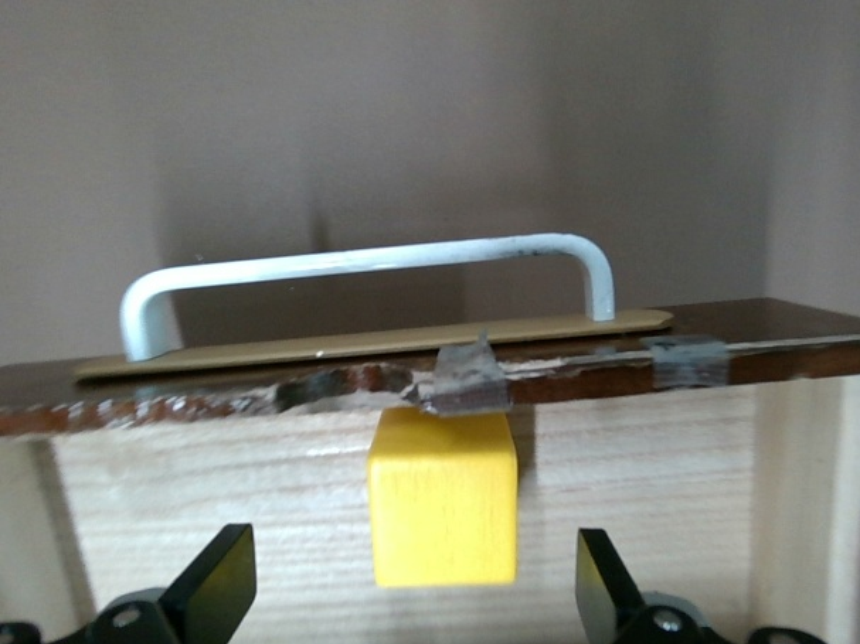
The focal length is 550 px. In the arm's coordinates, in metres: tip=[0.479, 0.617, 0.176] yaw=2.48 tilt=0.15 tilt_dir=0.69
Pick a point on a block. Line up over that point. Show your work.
Block: pixel (442, 473)
Spot straight below the gripper: (425, 505)
Error right in the image ≈ 0.006 m
Error up in the image ≈ 0.012 m
Image right, in the arm's axes = (cos(yaw), sin(yaw)) = (cos(2.48), sin(2.48)) = (-0.789, 0.614)
Image up, in the arm's axes = (-sin(yaw), cos(yaw)) = (-0.614, -0.789)
Move = error right × image right + error up × image up = 0.006 × (-0.789, 0.614) + 0.012 × (-0.614, -0.789) = (-0.012, -0.006) m
Target = tip + move = (0.479, 0.617) + (-0.012, -0.006) = (0.467, 0.611) m
Distance to move = √((-0.012)² + (-0.006)²) = 0.013 m
Lined up before the move (within 0.02 m)? 0.013 < 0.02, so yes
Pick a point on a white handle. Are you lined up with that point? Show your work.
White handle: pixel (146, 338)
Spot straight below the gripper: (425, 505)
Error right in the image ≈ -0.098 m
Error up in the image ≈ 0.053 m
Image right, in the arm's axes = (cos(yaw), sin(yaw)) = (cos(2.48), sin(2.48)) = (-0.789, 0.614)
Image up, in the arm's axes = (-sin(yaw), cos(yaw)) = (-0.614, -0.789)
Move = error right × image right + error up × image up = -0.098 × (-0.789, 0.614) + 0.053 × (-0.614, -0.789) = (0.045, -0.102) m
Target = tip + move = (0.479, 0.617) + (0.045, -0.102) = (0.524, 0.515) m
Distance to move = √(0.045² + (-0.102)²) = 0.111 m
Lined up (within 0.02 m)? 0.111 ≥ 0.02, so no
